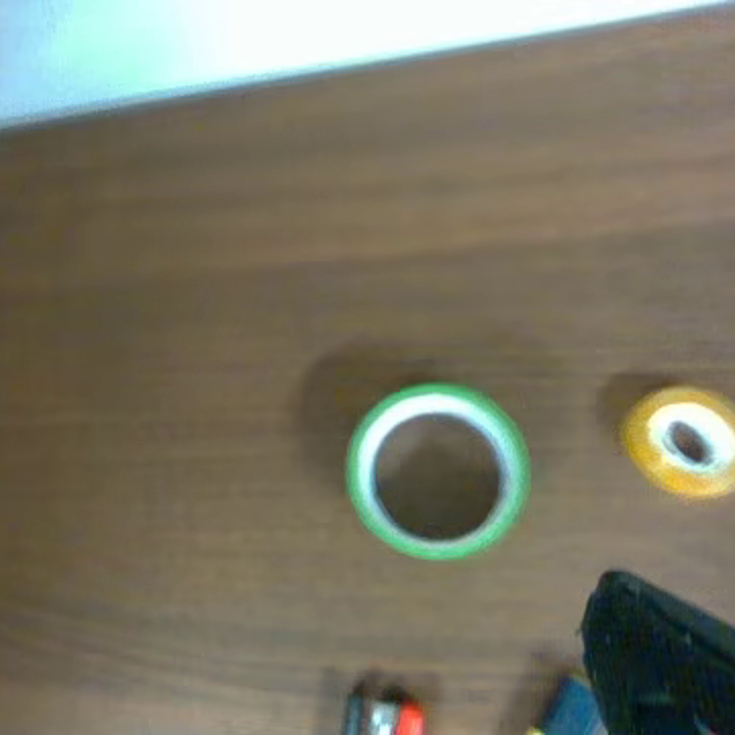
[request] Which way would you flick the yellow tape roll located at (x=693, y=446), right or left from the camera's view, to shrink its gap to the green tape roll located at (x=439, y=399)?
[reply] Left
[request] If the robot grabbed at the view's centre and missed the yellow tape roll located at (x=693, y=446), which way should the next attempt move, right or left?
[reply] Right
